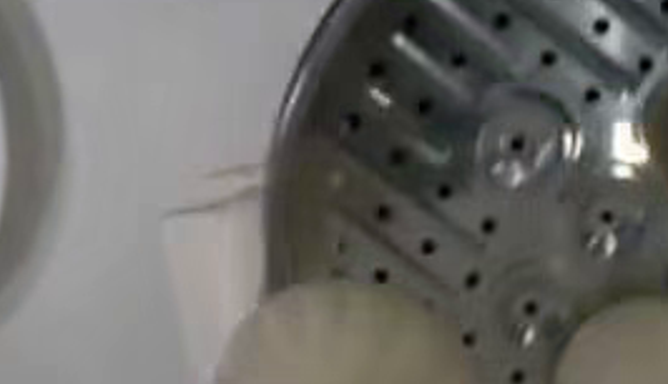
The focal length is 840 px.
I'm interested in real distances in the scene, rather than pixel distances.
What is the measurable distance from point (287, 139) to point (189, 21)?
22.9cm

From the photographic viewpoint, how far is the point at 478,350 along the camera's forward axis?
37.1 centimetres

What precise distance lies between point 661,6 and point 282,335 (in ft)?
0.722

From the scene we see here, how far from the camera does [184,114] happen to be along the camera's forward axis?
0.492 metres

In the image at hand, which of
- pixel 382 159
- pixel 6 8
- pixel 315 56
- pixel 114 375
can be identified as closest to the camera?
pixel 315 56

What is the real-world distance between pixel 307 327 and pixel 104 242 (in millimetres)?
309

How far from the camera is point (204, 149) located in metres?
0.497

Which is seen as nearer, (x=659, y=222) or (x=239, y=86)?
(x=659, y=222)

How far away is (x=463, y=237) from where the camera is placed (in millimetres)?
359

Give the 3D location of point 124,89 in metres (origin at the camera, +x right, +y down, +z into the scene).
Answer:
(-0.123, -0.060, 0.488)

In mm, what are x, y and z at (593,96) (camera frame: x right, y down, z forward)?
(107, -39, 350)

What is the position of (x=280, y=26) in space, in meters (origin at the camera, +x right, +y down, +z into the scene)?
(-0.032, -0.095, 0.486)

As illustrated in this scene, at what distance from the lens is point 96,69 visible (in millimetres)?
485

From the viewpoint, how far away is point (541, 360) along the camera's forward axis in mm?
372

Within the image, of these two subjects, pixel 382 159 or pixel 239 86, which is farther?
pixel 239 86

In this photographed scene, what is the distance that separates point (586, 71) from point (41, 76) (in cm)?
30.8

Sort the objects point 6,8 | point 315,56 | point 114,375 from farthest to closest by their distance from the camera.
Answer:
point 114,375 → point 6,8 → point 315,56

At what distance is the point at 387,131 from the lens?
349mm

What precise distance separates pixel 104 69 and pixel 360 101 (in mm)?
205

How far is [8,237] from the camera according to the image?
0.501 meters

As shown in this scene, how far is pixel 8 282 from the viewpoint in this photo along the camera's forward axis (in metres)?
0.506

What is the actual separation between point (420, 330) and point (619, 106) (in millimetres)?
170

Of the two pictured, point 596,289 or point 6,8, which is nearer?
point 596,289
